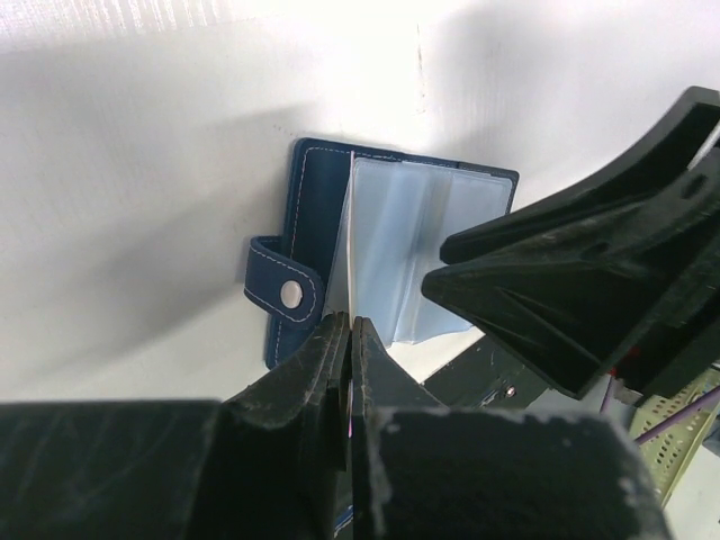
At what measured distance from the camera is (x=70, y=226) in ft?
0.450

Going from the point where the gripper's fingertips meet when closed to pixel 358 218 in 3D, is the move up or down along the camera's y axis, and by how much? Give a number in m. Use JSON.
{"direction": "up", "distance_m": 0.037}

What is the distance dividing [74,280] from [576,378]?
0.185 m

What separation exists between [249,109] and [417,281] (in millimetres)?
122

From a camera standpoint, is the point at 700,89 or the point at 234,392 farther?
the point at 234,392

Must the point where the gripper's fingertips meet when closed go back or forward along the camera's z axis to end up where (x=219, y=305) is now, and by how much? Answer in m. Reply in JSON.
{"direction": "forward", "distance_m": 0.029}

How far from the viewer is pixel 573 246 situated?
0.155 m

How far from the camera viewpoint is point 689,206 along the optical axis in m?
0.119

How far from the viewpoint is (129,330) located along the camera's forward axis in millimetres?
159

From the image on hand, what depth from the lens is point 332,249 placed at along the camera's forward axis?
7.11 inches

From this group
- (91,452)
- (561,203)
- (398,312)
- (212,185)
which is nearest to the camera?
(91,452)

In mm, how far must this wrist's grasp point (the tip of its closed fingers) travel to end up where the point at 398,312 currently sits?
90

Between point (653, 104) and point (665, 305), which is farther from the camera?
point (653, 104)

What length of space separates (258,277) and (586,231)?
12.0 centimetres

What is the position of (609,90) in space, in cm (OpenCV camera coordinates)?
(17.7, -12.8, 31.4)

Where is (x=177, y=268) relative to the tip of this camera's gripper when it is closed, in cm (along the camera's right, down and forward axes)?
(-6.4, -1.7, 1.3)

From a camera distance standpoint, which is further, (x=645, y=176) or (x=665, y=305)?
(x=645, y=176)

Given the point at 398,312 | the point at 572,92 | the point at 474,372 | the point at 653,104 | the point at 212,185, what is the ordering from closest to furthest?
the point at 212,185 < the point at 398,312 < the point at 572,92 < the point at 474,372 < the point at 653,104

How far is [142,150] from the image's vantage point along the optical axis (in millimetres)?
142

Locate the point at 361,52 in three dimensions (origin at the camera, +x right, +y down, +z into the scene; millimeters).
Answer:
(0, -88, 179)

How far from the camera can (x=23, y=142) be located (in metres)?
0.124

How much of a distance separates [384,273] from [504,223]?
0.060 meters

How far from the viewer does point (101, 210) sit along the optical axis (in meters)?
0.141

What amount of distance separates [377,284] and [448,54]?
113 millimetres

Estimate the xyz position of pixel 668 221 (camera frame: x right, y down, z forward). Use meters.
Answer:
(0.086, -0.013, 0.123)

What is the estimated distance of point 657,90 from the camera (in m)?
0.366

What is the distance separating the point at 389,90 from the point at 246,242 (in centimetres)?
9.1
